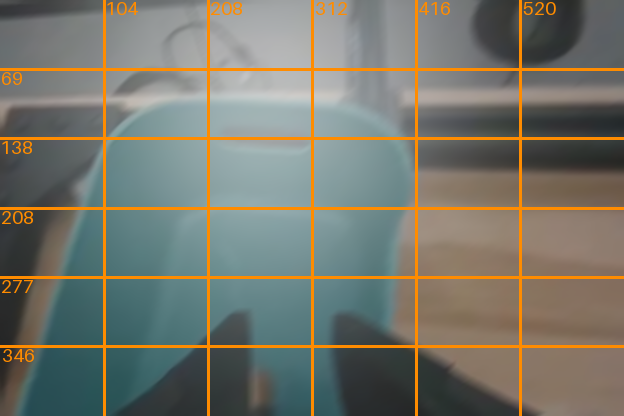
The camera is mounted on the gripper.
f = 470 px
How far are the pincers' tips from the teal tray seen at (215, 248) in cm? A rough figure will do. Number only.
9
